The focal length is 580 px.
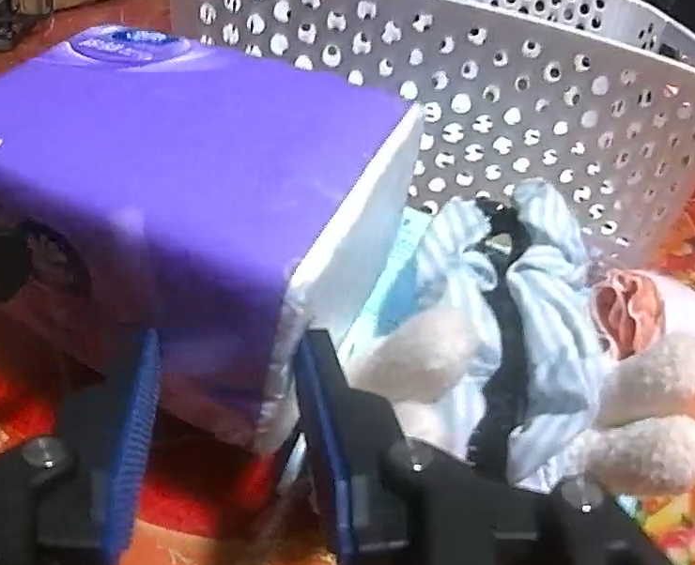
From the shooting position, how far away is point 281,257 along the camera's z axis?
101 millimetres

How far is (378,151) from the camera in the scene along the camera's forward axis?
0.445ft

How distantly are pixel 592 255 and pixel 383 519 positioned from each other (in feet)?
0.812

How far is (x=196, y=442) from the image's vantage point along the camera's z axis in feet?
0.595

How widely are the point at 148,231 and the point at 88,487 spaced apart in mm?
51

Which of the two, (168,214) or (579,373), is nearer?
(168,214)

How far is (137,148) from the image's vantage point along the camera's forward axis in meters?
0.121

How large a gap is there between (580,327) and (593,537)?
81 mm

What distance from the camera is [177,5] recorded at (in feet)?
0.776

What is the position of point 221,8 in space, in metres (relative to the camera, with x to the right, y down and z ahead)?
(-0.054, -0.122, 0.232)

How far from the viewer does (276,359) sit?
109 millimetres

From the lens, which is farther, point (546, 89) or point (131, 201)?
point (546, 89)

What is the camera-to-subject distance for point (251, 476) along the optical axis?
0.178 metres

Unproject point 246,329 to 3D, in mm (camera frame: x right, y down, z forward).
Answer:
(-18, 9, 105)

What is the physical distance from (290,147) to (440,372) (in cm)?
6.1

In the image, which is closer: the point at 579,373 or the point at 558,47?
the point at 579,373

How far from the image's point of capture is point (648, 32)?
1.103 feet
